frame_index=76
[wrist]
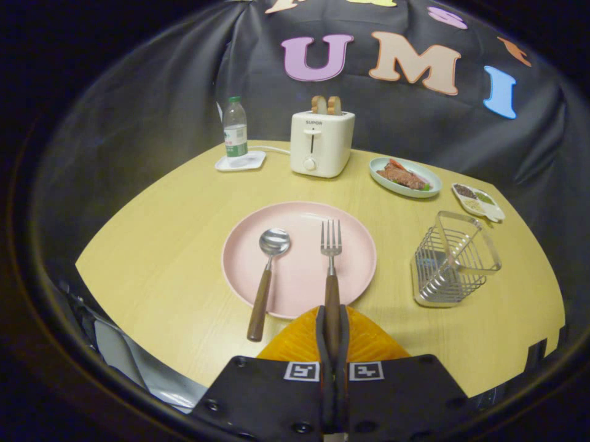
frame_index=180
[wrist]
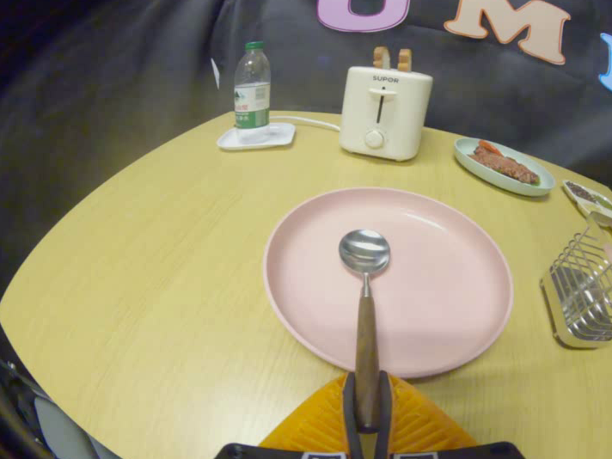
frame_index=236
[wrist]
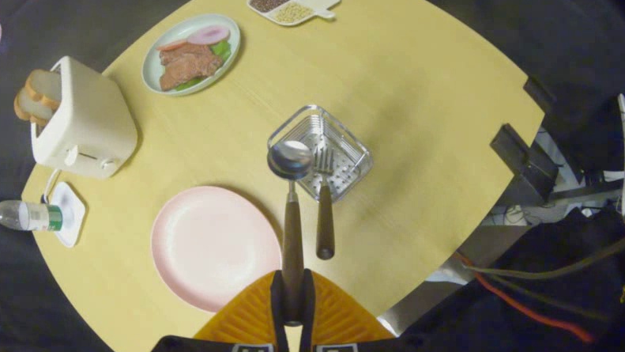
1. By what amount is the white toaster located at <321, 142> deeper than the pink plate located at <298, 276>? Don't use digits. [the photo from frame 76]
Six inches.
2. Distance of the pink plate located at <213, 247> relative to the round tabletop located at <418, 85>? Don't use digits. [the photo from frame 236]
Seventeen inches.
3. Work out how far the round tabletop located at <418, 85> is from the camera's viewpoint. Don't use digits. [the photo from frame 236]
Fourteen inches.
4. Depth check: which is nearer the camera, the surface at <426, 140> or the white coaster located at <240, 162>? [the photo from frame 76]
The white coaster located at <240, 162>.
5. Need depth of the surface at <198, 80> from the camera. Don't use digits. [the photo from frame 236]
Fourteen inches.
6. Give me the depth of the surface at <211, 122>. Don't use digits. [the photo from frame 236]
Fifteen inches.
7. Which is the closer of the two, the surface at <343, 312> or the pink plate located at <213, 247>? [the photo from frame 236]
The surface at <343, 312>.
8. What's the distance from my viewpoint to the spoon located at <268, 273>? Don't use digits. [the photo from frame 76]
Nine inches.
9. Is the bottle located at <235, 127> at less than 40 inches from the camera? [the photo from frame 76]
Yes.
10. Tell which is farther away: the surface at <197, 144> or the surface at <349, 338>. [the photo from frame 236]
The surface at <197, 144>.
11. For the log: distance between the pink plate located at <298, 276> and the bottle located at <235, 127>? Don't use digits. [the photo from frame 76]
Sixteen inches.
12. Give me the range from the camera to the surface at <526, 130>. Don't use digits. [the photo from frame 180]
Twenty-one inches.
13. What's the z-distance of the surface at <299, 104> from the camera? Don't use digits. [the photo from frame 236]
Fifteen inches.
